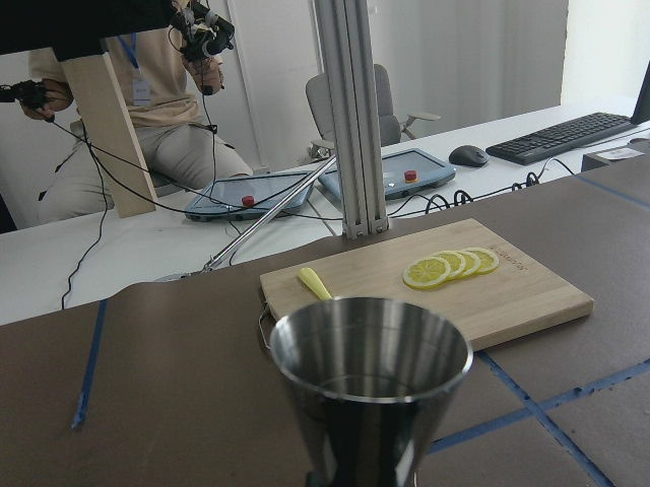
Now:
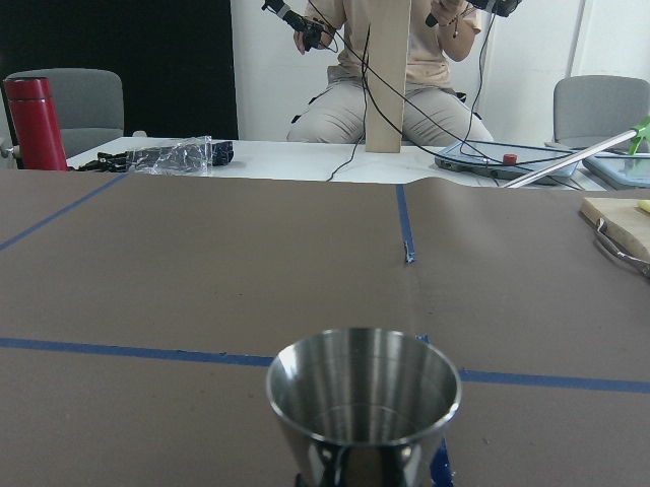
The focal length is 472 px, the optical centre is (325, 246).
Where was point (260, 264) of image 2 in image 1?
out of view
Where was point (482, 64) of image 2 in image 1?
[242, 76]
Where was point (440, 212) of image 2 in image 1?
[131, 333]
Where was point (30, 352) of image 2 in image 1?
out of view
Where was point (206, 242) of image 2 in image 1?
out of view
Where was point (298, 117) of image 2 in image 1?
[43, 193]
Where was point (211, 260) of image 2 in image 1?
out of view
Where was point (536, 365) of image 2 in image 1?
out of view
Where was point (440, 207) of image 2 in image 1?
[134, 324]
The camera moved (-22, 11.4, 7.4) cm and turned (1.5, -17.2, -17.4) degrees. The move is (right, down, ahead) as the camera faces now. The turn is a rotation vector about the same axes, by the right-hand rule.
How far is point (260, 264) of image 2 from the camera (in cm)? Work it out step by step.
In image 1: out of view, so can't triangulate
Depth by eye ~ 43.9 cm
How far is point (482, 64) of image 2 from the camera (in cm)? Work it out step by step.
In image 1: (242, 76)
Lens distortion: small
Without the rotation = (242, 76) rotated by (-1.5, 17.2, 17.4) degrees = (436, 93)
Shift in x = 436 - 482 = -46 px
Pixels from centre = 436 - 325 = 111 px
Depth = (focal length * move right - pixels from centre * move ahead) / shift = (472 * (-22) - 111 * 7.4) / (-46) = (-10384 - 821.4) / (-46) = -11205.4 / (-46) = 243.6 cm
